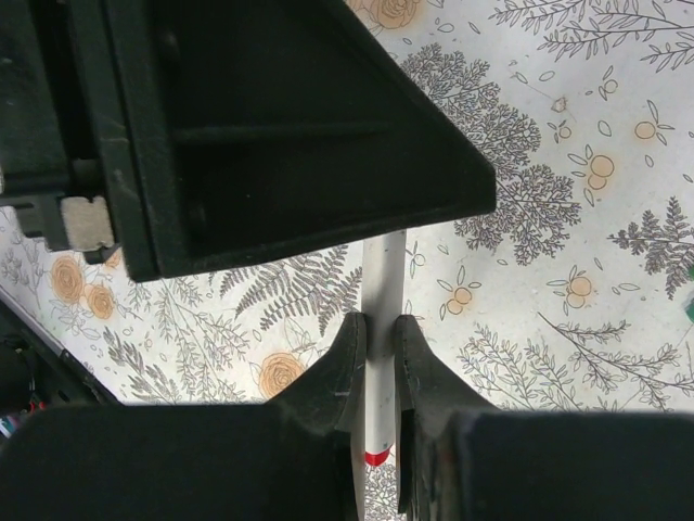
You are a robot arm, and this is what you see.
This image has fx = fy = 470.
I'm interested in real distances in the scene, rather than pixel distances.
The distance from pixel 25,71 to pixel 436,380 is 0.09 m.
The estimated depth of pixel 214,67 from the camera is 0.09 m.
Measured from the camera, pixel 555,468 is 0.03 m away.
Between pixel 63,180 and pixel 423,301, the one closer to the camera is pixel 63,180.
The camera is separated from pixel 25,71 by 0.08 m.
The camera is separated from pixel 436,380 by 0.09 m.
The range from the camera to pixel 445,393 is 0.08 m.
